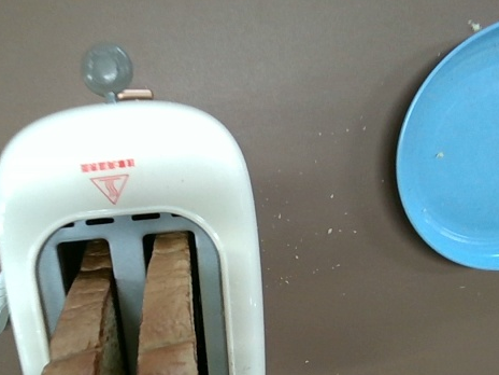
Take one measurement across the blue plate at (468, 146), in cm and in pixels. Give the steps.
Physical span ≈ 17.9 cm
Edge pixels: (467, 39), (467, 265)
Span in pixels = 265 - 39 = 226 px
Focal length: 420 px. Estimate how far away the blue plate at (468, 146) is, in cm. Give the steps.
Depth = focal length × physical span / span in pixels = 420 × 17.9 / 226 = 33.3 cm
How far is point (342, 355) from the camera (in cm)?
39.7
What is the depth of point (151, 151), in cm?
18.6
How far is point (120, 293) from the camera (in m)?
0.208
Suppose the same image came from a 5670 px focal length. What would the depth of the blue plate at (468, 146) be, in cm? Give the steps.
Depth = focal length × physical span / span in pixels = 5670 × 17.9 / 226 = 449.1 cm
